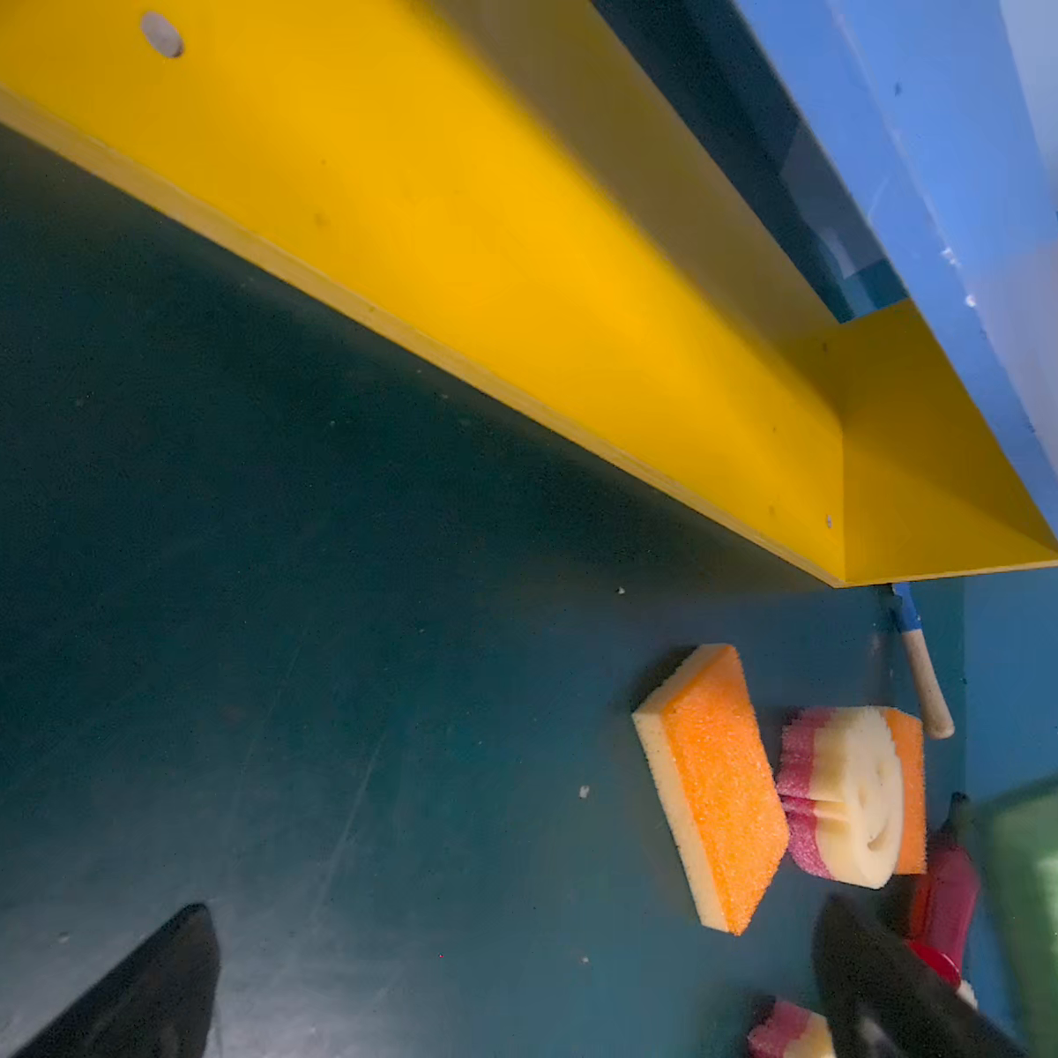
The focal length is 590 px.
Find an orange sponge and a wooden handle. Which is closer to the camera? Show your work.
Orange sponge: at (696, 721), depth ≈ 27.7 cm
Wooden handle: at (936, 714), depth ≈ 50.7 cm
Depths: 27.7 < 50.7
Closer: orange sponge
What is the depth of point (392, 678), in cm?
19.5
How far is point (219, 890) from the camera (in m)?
0.157
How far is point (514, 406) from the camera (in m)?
0.242
